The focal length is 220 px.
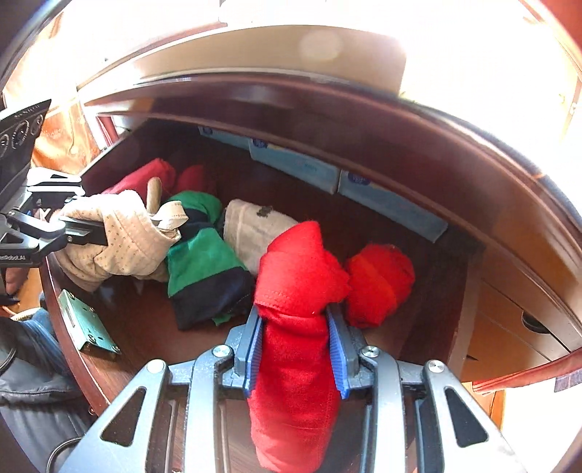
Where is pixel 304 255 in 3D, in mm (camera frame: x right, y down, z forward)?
(5, 2, 102)

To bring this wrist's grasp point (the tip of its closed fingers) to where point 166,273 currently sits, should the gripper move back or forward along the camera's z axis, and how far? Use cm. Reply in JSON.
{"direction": "forward", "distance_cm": 3.0}

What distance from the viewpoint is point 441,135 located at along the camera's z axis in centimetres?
7.1

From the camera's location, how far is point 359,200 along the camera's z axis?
0.708 ft

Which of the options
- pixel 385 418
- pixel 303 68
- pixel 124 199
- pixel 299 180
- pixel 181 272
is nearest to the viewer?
pixel 385 418

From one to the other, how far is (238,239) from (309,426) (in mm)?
130

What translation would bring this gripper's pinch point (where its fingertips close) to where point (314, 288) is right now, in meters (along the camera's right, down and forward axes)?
(0.008, -0.020, -0.032)

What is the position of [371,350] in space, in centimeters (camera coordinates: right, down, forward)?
(2.7, 3.4, 6.8)

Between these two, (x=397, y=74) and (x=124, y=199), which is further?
(x=124, y=199)

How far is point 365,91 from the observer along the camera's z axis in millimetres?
80

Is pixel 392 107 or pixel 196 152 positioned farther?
pixel 196 152

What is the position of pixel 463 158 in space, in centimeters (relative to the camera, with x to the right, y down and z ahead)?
(7.5, -4.1, 7.1)

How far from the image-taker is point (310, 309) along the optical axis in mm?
94

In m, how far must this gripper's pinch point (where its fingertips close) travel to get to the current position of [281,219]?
0.067

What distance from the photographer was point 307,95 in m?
0.091

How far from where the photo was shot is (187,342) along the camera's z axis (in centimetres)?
14.8

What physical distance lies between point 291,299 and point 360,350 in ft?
0.116

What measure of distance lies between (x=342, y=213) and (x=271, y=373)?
0.166 meters

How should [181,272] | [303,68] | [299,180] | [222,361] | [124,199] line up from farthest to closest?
[299,180] > [181,272] > [124,199] > [303,68] > [222,361]

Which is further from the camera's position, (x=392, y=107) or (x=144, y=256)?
(x=144, y=256)

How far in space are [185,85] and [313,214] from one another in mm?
164

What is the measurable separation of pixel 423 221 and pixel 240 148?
0.238 meters

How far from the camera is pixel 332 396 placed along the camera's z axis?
9.2 cm

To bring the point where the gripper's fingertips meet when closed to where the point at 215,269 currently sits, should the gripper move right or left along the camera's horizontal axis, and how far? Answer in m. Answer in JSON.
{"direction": "left", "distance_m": 0.054}

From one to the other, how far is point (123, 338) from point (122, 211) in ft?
0.380

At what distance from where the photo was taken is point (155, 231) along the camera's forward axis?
117mm

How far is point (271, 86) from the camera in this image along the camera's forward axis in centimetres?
9.6
